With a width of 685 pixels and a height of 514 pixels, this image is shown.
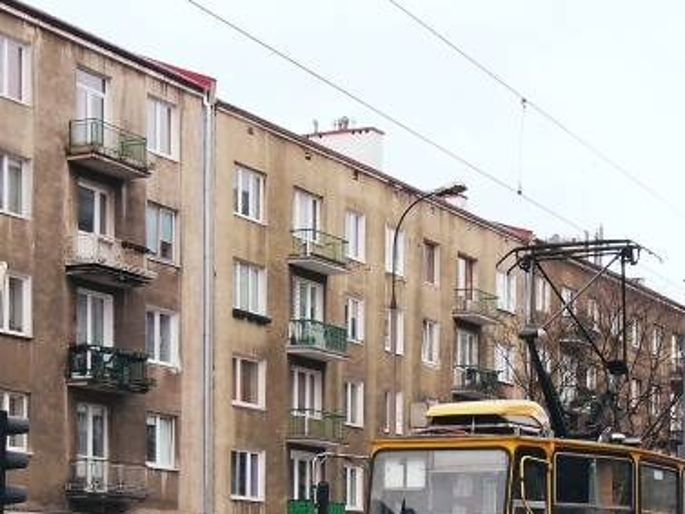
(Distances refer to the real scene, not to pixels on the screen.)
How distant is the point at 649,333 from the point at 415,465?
116 ft

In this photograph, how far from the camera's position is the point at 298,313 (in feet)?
163

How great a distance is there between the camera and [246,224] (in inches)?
1872

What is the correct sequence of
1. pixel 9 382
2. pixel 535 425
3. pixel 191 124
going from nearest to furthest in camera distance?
pixel 535 425, pixel 9 382, pixel 191 124

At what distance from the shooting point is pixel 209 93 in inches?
1824

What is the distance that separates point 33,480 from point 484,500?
2687cm

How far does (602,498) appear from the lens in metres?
14.8

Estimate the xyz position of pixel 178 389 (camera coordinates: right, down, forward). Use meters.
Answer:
(-4.31, 3.51, 44.77)

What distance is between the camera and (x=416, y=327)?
2172 inches

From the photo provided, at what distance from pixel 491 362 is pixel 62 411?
72.3 feet

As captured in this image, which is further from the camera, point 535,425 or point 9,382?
point 9,382

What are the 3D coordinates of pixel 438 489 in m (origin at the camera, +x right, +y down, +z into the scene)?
(0.81, 1.97, 14.18)

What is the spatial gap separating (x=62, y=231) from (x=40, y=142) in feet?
7.16

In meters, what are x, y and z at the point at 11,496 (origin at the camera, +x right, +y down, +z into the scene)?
(-2.63, 1.91, 13.52)

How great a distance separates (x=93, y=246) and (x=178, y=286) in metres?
4.12

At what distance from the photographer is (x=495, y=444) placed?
14.0 metres

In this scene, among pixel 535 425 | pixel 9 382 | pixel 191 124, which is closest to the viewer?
pixel 535 425

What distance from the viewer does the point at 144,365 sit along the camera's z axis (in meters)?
42.9

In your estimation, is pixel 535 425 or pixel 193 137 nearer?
pixel 535 425

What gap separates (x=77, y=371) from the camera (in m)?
40.8

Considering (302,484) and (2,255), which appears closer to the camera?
(2,255)

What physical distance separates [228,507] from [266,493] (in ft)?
6.56

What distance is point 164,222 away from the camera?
4467 centimetres
